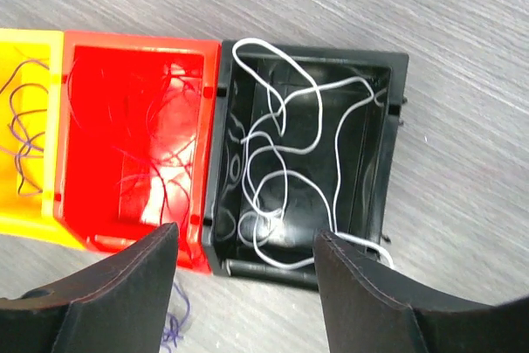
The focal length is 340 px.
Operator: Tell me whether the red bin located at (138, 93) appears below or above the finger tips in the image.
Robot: above
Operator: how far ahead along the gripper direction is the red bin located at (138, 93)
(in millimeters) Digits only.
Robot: 190
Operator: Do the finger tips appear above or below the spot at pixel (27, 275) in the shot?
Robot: above
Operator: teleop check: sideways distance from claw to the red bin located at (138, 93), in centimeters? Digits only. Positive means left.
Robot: +10.2
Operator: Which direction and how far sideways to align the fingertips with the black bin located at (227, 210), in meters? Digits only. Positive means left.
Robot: +0.016
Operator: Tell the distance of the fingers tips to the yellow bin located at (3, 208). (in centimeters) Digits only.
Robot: 30.1
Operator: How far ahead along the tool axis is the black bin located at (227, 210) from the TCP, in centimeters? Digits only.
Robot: 7.7
